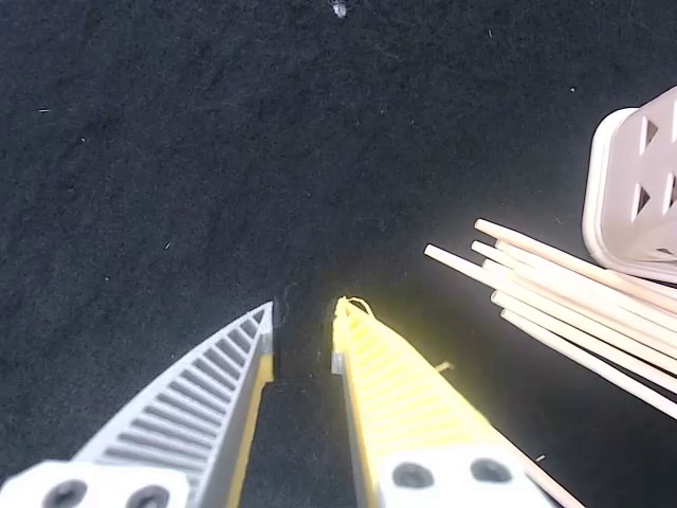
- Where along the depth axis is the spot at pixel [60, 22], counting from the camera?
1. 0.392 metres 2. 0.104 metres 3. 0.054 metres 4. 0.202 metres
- 4
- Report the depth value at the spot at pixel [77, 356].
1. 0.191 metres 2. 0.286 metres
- 1
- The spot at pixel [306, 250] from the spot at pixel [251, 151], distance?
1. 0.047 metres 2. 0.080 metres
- 1
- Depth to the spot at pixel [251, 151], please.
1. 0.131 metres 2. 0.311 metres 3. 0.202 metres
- 3
